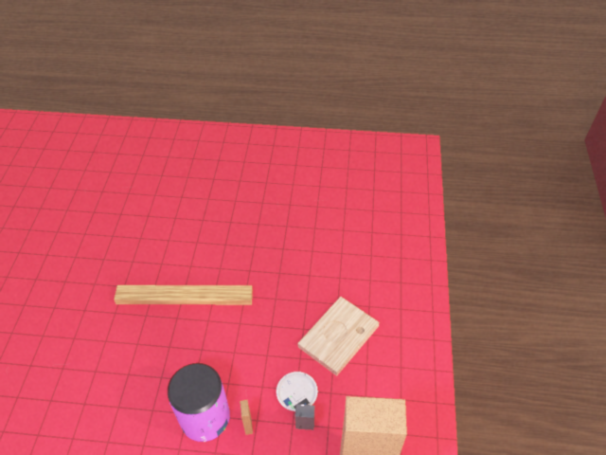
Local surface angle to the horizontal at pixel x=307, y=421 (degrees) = 89
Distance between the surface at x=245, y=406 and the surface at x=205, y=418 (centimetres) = 6
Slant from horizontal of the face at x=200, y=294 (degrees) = 1
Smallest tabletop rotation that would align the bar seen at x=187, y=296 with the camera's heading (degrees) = 89
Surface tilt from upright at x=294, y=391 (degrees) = 90
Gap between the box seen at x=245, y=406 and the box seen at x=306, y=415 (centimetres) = 6
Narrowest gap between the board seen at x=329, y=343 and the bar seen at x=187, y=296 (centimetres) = 11
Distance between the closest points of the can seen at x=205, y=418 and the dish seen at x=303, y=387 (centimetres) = 7
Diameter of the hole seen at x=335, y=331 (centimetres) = 4
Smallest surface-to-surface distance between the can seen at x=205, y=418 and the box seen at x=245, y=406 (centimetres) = 2
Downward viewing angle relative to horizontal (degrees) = 51
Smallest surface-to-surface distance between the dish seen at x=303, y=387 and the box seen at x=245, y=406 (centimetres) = 5
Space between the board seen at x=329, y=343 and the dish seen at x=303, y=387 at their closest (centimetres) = 3
